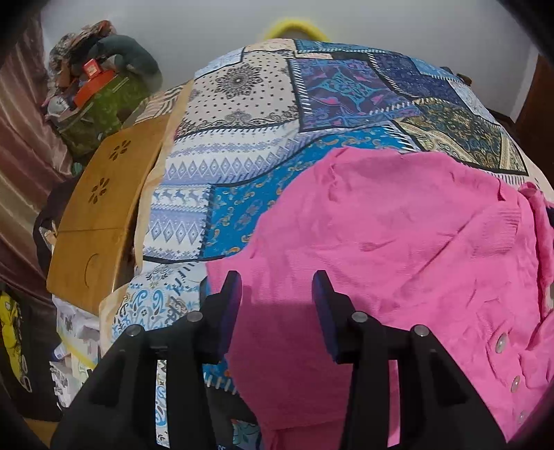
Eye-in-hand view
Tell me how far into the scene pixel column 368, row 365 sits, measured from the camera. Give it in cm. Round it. About 5 cm.
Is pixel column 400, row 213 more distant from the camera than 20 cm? No
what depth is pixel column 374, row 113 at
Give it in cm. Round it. About 27 cm.
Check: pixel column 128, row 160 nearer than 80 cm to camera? Yes
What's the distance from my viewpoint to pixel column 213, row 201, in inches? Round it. The depth is 11 in.
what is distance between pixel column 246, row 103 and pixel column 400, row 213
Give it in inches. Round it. Looks like 13 in.
